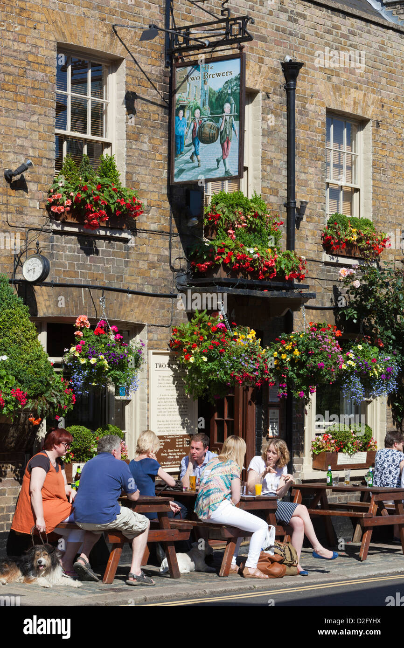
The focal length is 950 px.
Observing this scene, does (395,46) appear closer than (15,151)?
No

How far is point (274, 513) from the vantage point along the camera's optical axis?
11312 millimetres

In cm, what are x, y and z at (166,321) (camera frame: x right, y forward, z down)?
(-47, 1273, -3)

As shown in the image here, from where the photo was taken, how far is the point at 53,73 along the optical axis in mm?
11555

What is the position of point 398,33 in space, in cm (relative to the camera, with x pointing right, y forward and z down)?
(344, 1666, -507)

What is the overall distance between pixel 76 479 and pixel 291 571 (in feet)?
8.94

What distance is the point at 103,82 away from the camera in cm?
1244

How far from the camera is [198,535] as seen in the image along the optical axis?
36.7 feet

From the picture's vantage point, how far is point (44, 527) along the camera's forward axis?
9742 millimetres

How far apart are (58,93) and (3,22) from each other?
110cm

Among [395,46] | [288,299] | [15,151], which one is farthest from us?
[395,46]

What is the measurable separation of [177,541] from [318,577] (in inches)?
69.8

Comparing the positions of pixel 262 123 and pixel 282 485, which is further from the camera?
pixel 262 123

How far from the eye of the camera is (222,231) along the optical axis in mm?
13141

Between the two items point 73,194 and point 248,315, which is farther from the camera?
point 248,315

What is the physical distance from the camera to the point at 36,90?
11.4 metres

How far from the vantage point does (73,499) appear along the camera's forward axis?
1038 centimetres

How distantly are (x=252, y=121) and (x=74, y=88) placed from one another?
321 cm

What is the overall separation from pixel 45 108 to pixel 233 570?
5.84 m

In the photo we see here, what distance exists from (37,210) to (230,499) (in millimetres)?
4065

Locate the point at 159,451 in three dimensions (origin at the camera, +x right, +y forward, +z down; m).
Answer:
(-0.56, 12.54, 1.68)

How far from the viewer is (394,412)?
16.1 metres
